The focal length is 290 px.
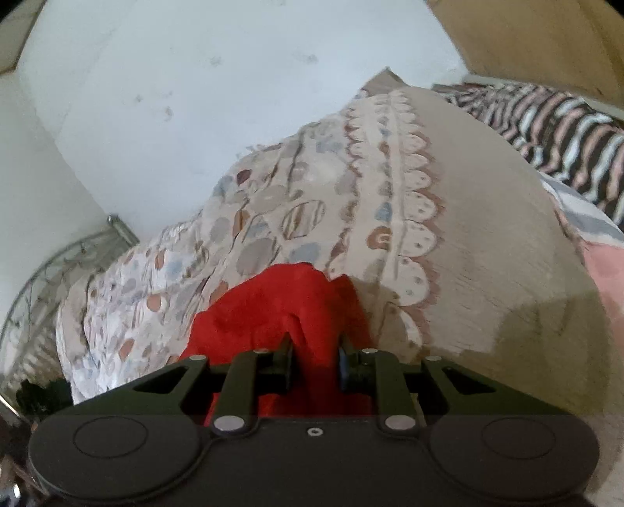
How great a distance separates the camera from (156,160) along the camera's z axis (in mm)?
1463

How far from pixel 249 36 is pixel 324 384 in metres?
1.489

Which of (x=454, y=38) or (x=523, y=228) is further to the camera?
(x=454, y=38)

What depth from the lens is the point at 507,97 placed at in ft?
1.165

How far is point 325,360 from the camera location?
10.8 centimetres

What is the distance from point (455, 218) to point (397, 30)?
4.092 feet

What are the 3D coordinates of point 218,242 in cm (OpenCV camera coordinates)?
(-20.4, -5.5, 58.2)

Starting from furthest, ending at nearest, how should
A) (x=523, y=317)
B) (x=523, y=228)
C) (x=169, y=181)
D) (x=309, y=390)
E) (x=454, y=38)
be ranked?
(x=169, y=181) > (x=454, y=38) > (x=523, y=228) > (x=523, y=317) > (x=309, y=390)

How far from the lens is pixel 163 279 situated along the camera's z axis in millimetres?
640

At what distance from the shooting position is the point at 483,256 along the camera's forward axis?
0.613 ft

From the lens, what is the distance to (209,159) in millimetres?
1442

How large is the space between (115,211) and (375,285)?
84.99 inches

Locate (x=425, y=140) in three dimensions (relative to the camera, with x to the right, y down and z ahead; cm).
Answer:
(15.2, -18.0, 36.2)

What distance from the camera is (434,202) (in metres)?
0.266

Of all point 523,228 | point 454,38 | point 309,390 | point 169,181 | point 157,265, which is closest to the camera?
point 309,390

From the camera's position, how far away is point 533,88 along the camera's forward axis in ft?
1.006

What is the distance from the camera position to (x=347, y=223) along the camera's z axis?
363 mm

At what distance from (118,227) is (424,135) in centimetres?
208.9

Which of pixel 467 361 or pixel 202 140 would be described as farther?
pixel 202 140

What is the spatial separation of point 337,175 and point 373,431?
0.439 meters

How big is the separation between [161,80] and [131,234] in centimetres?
113.2

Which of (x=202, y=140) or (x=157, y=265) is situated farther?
(x=202, y=140)

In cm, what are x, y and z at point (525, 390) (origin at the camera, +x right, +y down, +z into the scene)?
(10.2, 5.9, 10.6)
